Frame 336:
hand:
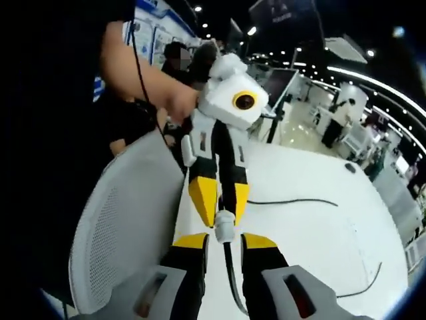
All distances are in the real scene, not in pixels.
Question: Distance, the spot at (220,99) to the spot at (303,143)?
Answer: 3.09 meters.

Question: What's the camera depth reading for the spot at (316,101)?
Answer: 3.98 meters.

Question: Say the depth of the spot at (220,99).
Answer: 0.14 meters.

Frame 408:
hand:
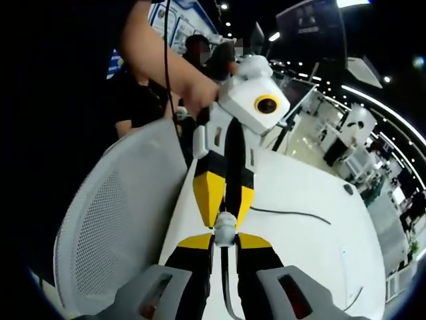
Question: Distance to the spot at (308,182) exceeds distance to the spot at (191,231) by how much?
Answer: 0.27 meters.

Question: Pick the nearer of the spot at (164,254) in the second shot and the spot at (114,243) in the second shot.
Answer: The spot at (114,243) in the second shot.

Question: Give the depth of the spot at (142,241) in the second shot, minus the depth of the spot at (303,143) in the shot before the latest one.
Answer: -2.40 meters.

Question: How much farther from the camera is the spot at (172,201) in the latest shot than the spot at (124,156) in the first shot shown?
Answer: 0.10 meters.

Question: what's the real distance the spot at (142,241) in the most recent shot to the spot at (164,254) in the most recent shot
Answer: 0.05 meters.

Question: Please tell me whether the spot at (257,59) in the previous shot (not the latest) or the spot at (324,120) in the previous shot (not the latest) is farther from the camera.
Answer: The spot at (257,59) in the previous shot (not the latest).

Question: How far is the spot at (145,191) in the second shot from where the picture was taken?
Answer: 0.27 meters.

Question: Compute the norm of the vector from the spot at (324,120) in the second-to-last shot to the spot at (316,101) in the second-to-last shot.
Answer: 1.64 meters.

